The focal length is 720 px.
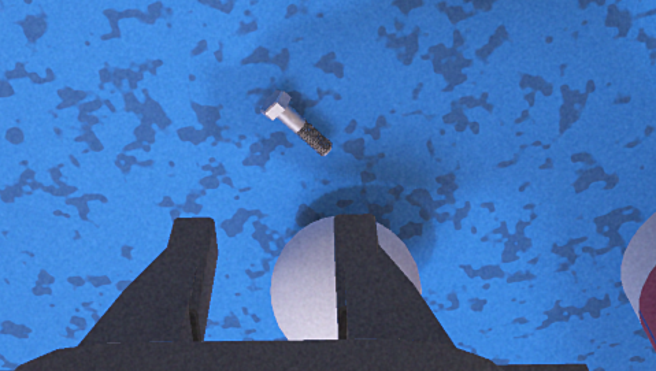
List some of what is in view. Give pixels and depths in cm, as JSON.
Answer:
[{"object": "bolt", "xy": [295, 122], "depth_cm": 19.3}]

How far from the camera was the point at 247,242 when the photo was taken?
0.225m

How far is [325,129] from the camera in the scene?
0.202 m

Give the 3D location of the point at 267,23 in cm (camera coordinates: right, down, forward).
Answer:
(-1.6, -4.2, 18.4)

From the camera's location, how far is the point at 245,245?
0.226m

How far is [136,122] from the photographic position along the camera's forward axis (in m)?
0.199

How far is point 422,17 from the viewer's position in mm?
183

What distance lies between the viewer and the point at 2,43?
0.185 metres

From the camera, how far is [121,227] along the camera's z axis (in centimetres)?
22.1

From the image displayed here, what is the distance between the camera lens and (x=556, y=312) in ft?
0.801

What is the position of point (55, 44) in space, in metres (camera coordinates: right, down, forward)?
(-0.072, -0.037, 0.185)
